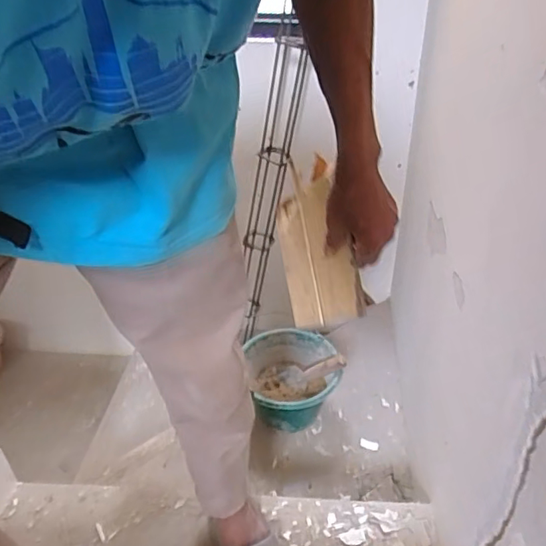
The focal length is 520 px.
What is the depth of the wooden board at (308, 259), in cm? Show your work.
Opposite edges: (303, 181), (341, 325)
Physical span ≈ 19.5 cm
Span in pixels = √((341 − 303)² + (325 − 181)²) = 149 px
Distance from the camera = focal length × physical span ÷ span in pixels = 520 × 19.5 ÷ 149 = 68.1 cm
